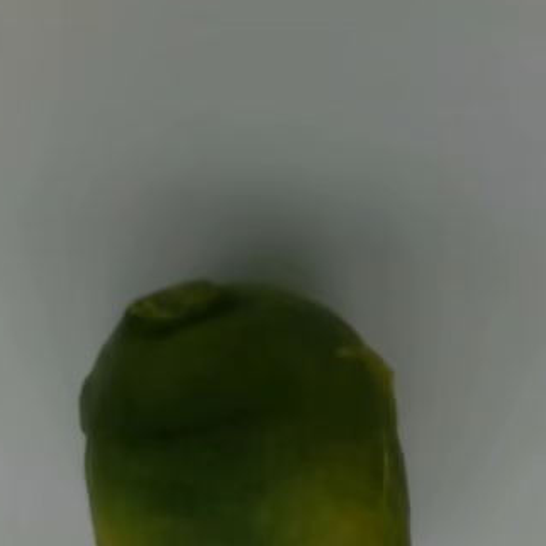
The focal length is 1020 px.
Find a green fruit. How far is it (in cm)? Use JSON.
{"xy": [245, 468], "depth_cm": 17.4}
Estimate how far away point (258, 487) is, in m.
0.173
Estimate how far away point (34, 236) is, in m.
0.224
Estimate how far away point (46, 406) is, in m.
0.231
